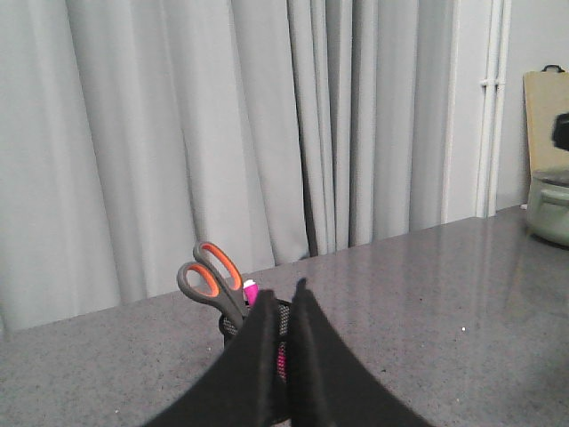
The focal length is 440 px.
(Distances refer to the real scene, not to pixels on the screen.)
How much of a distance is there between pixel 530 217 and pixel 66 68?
964mm

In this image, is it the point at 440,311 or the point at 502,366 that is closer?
the point at 502,366

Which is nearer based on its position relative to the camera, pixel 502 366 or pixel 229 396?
pixel 229 396

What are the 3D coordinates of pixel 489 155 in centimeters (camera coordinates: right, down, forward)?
(53.0, -10.6, 114.5)

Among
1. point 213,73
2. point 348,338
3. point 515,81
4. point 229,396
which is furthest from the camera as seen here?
point 515,81

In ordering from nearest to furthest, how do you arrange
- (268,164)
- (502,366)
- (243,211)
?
1. (502,366)
2. (243,211)
3. (268,164)

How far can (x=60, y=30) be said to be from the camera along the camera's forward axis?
581 mm

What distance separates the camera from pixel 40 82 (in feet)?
1.901

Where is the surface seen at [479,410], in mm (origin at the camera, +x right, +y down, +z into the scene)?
(200, 221, 455)

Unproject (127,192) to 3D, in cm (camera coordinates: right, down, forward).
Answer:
(-24.8, -0.5, 69.3)

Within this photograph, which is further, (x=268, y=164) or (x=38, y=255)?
(x=268, y=164)

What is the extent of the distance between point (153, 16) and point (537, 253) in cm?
83.3

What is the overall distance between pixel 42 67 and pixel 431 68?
31.05 inches

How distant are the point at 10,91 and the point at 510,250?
0.926 meters

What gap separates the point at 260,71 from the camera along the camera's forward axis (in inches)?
31.78

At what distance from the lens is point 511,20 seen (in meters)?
1.118

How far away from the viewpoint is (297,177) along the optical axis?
2.880ft

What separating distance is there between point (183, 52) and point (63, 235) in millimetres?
333

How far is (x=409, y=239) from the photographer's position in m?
0.991

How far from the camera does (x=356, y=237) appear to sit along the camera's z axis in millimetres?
977

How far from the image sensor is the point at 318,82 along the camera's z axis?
85.6cm

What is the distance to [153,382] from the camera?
50.5 centimetres

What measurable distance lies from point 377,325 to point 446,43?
0.699 m
